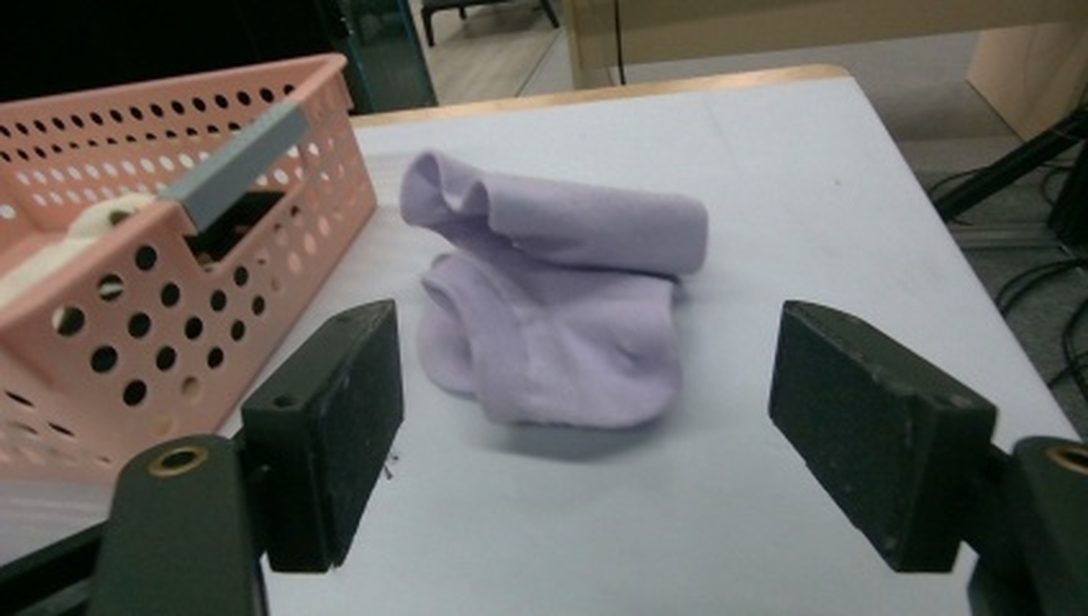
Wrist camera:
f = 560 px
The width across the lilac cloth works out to 9.7 centimetres.
